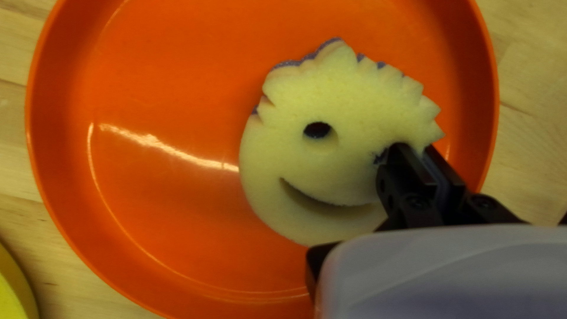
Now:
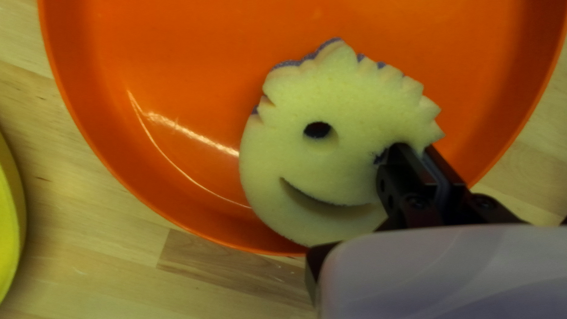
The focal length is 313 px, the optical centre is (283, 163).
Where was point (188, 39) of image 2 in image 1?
[167, 161]
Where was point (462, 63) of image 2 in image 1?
hidden
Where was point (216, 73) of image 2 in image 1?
[195, 185]
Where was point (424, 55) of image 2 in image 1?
hidden
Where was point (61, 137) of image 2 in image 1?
[63, 248]
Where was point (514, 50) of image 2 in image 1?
[460, 141]
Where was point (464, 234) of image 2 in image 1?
on the gripper
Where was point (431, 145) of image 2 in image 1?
on the gripper
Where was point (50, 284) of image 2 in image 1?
out of view
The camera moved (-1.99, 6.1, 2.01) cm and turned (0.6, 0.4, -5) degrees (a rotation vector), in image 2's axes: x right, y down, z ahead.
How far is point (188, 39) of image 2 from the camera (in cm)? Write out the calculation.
In image 1: (167, 161)
Lens distortion: small
With the camera's turn undone = (167, 161) rotated by (-0.6, -0.4, 5) degrees = (165, 154)
Parallax in y = 154 - 39 = 115 px
Pixels from centre = 154 - 163 = -9 px
Depth = (focal length * move down - pixels from centre * move ahead) / parallax = (313 * 6.1 - (-9) * 2.01) / 115 = (1909.3 - (-18.09)) / 115 = 1927.39 / 115 = 16.8 cm
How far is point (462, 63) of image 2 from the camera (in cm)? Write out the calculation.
In image 1: hidden, so can't triangulate
Depth by eye ≈ 18.0 cm
